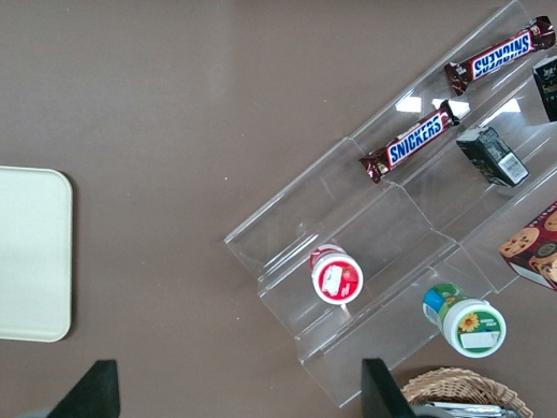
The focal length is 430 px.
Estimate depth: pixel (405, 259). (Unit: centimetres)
59.8 cm

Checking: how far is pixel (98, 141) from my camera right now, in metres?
0.591 m

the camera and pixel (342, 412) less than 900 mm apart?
yes

